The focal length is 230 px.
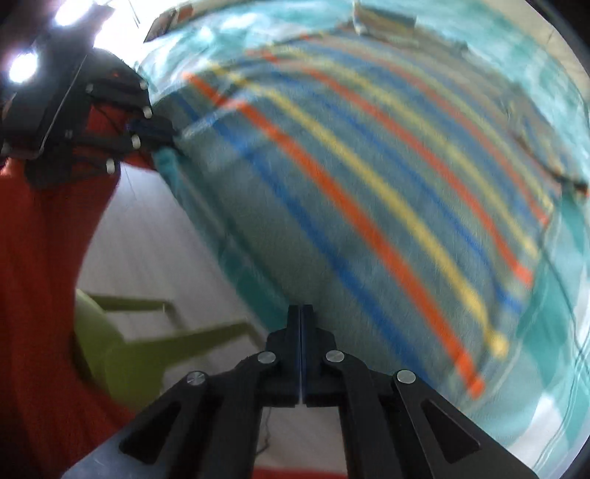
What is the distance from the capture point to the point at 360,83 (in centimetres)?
14.5

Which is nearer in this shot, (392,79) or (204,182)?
(204,182)

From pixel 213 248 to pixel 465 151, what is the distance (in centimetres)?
19.1

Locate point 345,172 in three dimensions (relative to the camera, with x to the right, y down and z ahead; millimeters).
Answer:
(27, -45, 121)

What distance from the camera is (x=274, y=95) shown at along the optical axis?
14.1cm

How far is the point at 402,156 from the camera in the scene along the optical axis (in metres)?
0.124

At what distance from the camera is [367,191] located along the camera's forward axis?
11.8 cm

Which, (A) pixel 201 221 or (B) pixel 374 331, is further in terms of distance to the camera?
(A) pixel 201 221

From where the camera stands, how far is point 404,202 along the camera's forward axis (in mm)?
116

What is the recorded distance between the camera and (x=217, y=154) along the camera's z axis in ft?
0.414

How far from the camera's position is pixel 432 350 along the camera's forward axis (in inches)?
3.77

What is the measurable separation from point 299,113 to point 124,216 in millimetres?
973

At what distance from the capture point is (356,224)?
113 millimetres

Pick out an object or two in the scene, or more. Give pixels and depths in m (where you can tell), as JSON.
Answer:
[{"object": "lime-green chair", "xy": [122, 346]}, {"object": "striped cloth", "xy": [369, 206], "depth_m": 0.115}]

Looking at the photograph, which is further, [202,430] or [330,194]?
[330,194]

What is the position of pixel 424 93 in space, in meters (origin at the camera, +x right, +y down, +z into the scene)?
(0.113, -0.142, 0.141)

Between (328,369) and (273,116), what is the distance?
0.150 metres

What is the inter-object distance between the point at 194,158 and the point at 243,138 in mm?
35
